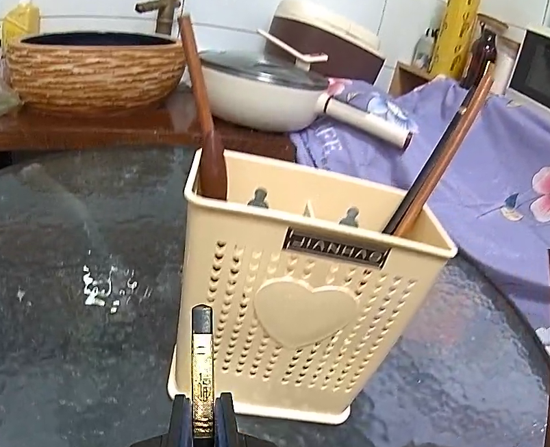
What's the range from the camera to the surface at x=130, y=428 in centimetres? A rough figure will do. Answer: 24
I want to know how far the surface at x=169, y=14 is from the camera. [centimetres] A rough figure will do. Answer: 95
Work out how far the surface at x=169, y=14 is from the surface at x=381, y=216. [centimetres] A rough figure will do. Answer: 92
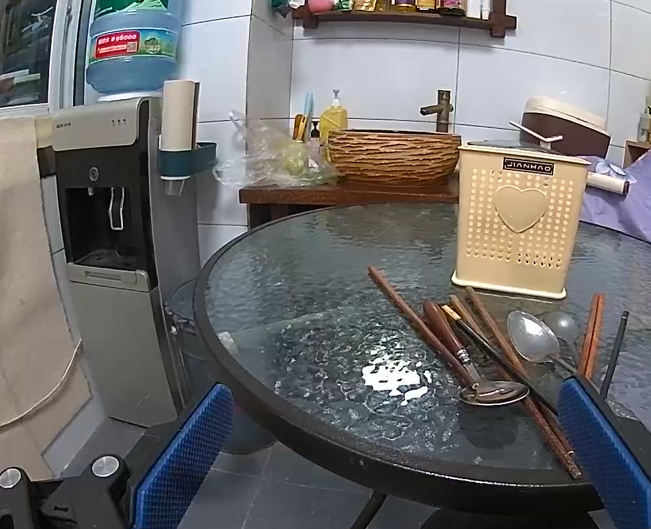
What's the range from the camera to the surface at x=462, y=507 in centimetres? A rough figure will do. Answer: 19
I want to know how far the surface at x=320, y=140 is from the camera. [centimetres] A rough figure will do. Answer: 129
Work out how far the surface at x=320, y=140 is from the surface at x=371, y=90. [centimetres] A rough figure will do. Answer: 27
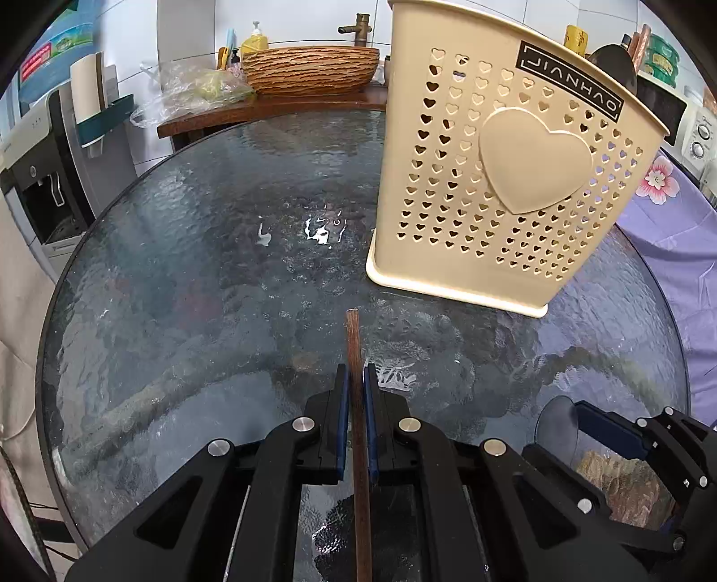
What's the range from the camera to the surface at x=504, y=425 in centimetres? A rough figure will do. Answer: 12
I want to know how far the surface at x=517, y=199 is from the camera. [centimetres] A rough figure will do. Answer: 10
Work out how far the surface at x=504, y=425 is from the surface at x=517, y=199. [centimetres] A rough figure will do. Answer: 11
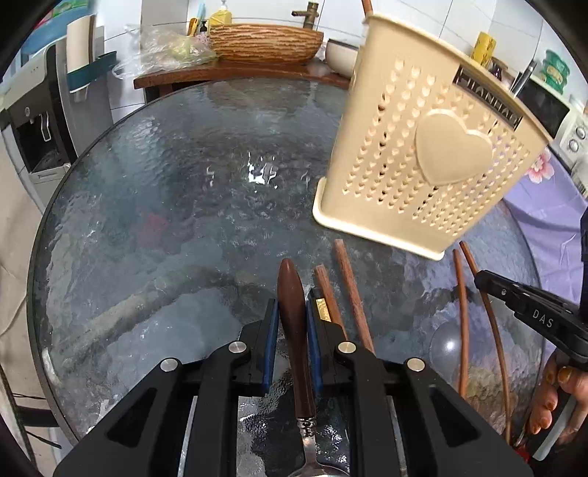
What's the range from the camera to the surface at x=395, y=111 in centimetres? A rough figure will do. Answer: 9
I want to know how far the surface at x=118, y=232 is from the camera. [centimetres] A rough figure will do. Answer: 15
Work out how far the surface at x=175, y=190 is from the surface at x=118, y=232. [centimetres] A rough figure will do. Answer: 7
